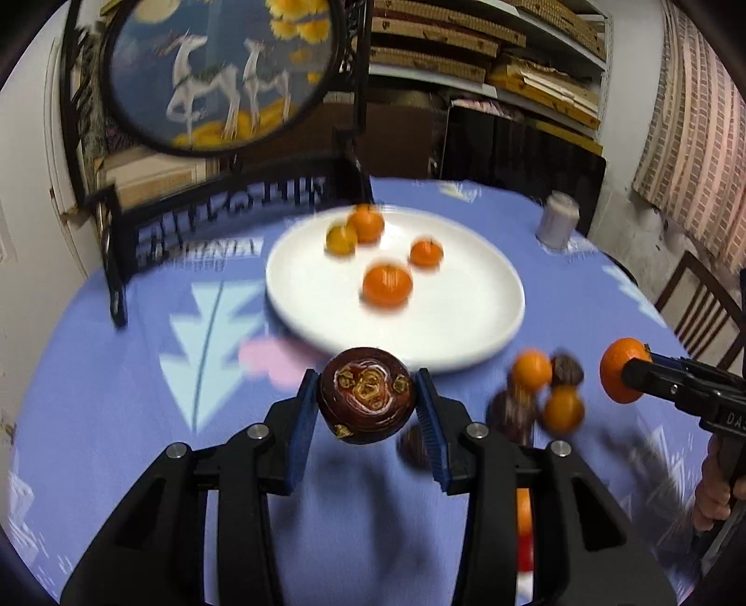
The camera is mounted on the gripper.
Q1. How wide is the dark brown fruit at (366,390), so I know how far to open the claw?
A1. About 4 cm

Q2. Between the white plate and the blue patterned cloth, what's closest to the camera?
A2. The blue patterned cloth

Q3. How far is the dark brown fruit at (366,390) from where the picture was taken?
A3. About 11 cm

